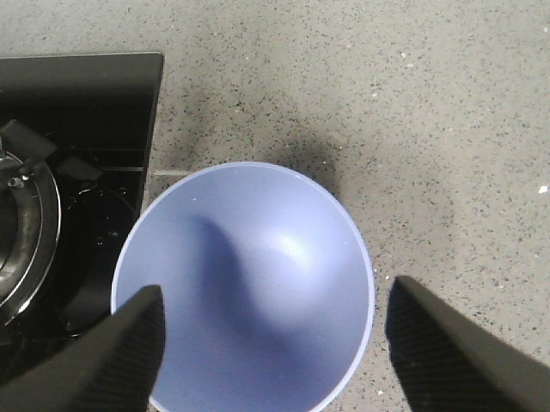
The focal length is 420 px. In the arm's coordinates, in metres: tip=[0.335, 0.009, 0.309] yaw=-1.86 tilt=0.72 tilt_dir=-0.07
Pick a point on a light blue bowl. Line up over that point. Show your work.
Light blue bowl: at (245, 284)
Spot straight below the gripper: (326, 328)
Error right in the image ≈ -0.057 m
Error up in the image ≈ 0.032 m
Image right, in the arm's axes = (cos(yaw), sin(yaw)) = (cos(-1.86), sin(-1.86)) = (-0.285, -0.958)
Image up, in the arm's axes = (-sin(yaw), cos(yaw)) = (0.958, -0.285)
Move = error right · image right + error up · image up = -0.057 · (-0.285, -0.958) + 0.032 · (0.958, -0.285) = (0.047, 0.045) m
Goal = tip + move = (0.335, 0.009) + (0.047, 0.045) = (0.382, 0.054) m
Length of the move = √(0.047² + 0.045²) = 0.065 m
Lined up already (within 0.02 m)? 0.065 ≥ 0.02, so no
